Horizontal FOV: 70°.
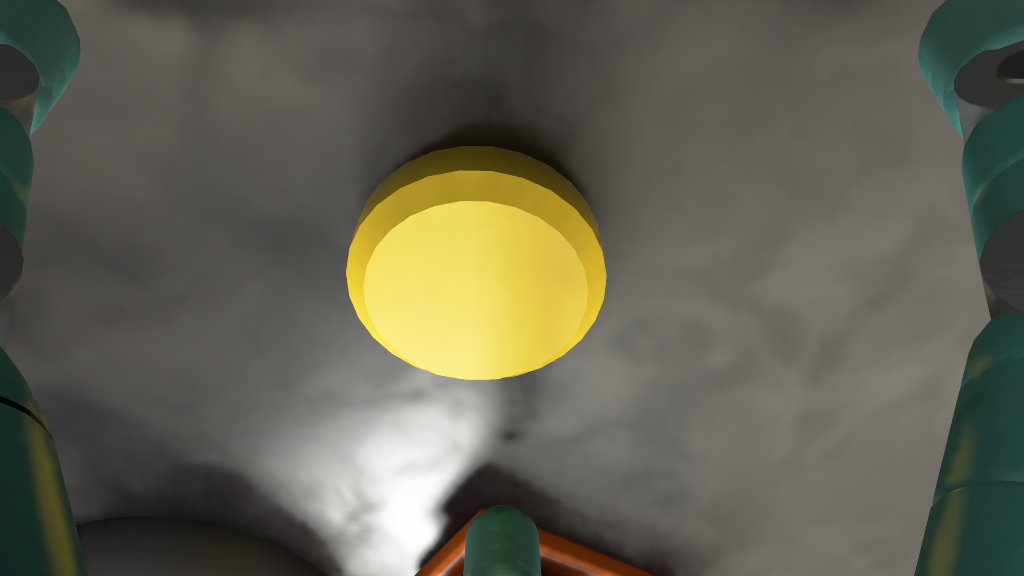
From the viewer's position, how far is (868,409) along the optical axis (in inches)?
7.48

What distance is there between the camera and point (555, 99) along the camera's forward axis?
0.458 ft

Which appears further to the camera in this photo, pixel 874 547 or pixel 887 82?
pixel 874 547

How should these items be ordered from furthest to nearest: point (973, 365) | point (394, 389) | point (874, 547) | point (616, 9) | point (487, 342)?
point (874, 547) → point (394, 389) → point (487, 342) → point (616, 9) → point (973, 365)

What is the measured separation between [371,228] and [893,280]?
115 millimetres

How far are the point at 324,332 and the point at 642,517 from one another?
0.109 meters

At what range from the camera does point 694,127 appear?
143 mm

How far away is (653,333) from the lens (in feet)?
0.572

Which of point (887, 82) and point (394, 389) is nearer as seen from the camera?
point (887, 82)

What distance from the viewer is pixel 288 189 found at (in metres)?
0.151

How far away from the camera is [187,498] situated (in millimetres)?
210

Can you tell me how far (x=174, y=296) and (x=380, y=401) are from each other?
0.055 m

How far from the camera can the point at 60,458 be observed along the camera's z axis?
20.0 cm

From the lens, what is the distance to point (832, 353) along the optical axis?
178mm

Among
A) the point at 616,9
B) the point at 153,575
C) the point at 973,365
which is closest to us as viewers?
the point at 973,365

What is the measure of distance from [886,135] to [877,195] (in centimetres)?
1.4

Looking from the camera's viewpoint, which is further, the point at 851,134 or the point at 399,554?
the point at 399,554

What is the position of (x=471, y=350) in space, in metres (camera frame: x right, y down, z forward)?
(-0.008, 0.013, 0.153)

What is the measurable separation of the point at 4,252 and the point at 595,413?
0.143 meters

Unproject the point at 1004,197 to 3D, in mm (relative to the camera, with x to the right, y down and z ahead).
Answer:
(52, -10, 78)

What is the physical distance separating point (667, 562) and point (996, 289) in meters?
0.183

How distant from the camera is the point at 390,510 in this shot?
0.214 metres

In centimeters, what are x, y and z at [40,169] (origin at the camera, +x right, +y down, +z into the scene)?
(-9.4, -2.4, 14.8)
